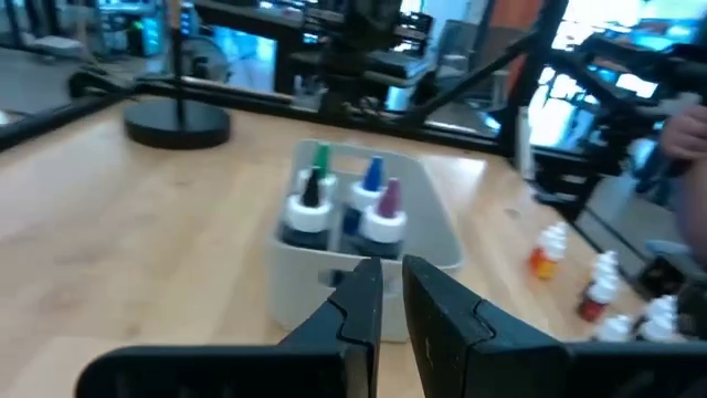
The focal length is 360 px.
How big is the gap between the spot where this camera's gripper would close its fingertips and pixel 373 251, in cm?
13.1

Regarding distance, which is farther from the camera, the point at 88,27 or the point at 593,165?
the point at 88,27

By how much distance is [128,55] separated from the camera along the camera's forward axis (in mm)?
3887

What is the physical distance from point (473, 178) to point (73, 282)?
0.557 metres

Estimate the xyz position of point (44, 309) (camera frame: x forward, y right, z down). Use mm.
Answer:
(247, -218, 74)

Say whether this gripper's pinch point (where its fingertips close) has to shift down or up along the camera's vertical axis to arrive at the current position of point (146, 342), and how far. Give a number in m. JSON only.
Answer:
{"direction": "down", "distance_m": 0.076}

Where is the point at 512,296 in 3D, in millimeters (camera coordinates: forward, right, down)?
(360, 157, 95)

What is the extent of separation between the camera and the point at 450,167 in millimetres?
650

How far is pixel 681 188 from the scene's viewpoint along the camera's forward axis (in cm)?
40.7

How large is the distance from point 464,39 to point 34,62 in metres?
4.387

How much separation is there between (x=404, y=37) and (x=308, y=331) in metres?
0.526

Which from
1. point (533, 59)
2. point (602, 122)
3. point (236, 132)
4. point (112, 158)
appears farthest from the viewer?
point (602, 122)

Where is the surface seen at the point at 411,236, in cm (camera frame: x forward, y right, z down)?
(36.3, 5.6, 3.4)

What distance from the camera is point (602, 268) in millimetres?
359

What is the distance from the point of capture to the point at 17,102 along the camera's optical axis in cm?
244.0

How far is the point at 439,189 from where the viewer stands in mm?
555

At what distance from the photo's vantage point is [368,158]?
0.401 metres

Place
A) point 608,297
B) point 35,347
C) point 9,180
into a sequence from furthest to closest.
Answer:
point 9,180 → point 608,297 → point 35,347

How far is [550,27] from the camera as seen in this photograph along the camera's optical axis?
0.655 meters

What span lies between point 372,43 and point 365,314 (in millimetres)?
479

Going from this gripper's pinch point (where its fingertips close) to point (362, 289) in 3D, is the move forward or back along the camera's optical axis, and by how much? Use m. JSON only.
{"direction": "back", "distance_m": 0.029}

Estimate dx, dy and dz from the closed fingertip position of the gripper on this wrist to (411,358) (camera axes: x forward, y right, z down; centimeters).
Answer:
(16.2, 3.2, 10.0)

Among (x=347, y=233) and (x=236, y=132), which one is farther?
(x=236, y=132)

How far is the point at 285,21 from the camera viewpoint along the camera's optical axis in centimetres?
104.8

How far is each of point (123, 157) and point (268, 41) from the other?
2.497 ft

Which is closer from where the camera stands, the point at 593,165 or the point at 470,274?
the point at 470,274

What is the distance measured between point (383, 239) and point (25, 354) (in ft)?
0.766
